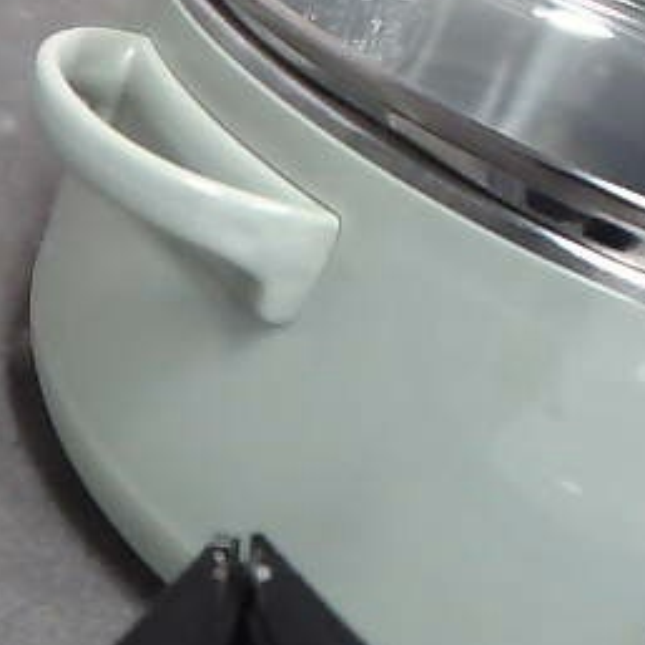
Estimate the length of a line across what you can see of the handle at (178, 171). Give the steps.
Actual span ~ 7.1 cm
Edges: (43, 43), (308, 293)
Span in the image = sqrt((308 - 43)**2 + (293 - 43)**2) = 364 px
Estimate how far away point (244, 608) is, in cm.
11.1
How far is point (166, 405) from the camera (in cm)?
24.3
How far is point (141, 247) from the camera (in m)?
0.239
